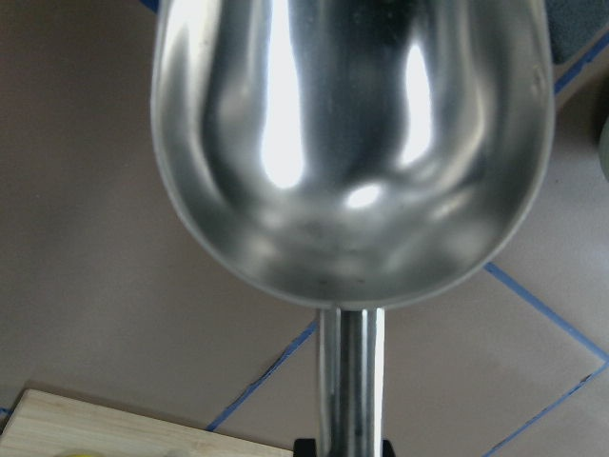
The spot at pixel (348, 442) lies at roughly 0.11 metres from the camera.
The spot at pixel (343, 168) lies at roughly 0.13 metres from the camera.
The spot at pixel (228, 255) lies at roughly 0.13 metres from the camera.
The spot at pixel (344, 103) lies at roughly 0.13 metres from the camera.
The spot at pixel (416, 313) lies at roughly 0.46 metres from the camera.
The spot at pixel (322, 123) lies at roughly 0.13 metres from the camera.
